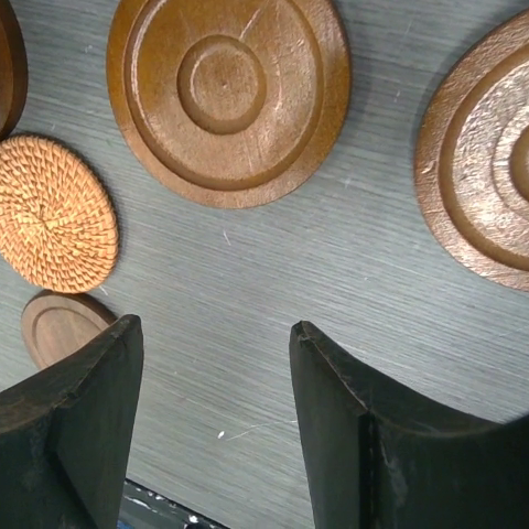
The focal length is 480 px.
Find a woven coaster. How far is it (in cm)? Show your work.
Location: (43, 203)
Endpoints: (0, 143), (95, 286)
Span in the image = sqrt((95 - 0)^2 + (286 - 143)^2) = 172 px
Real span ≈ 9.6 cm
Distance = focal length * real span / span in the image = 480 * 9.6 / 172 = 26.8 cm
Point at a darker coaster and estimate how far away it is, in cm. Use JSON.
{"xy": [228, 71], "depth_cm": 20.2}
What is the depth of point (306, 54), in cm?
18.6
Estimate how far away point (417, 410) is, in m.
0.076
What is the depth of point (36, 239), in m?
0.288
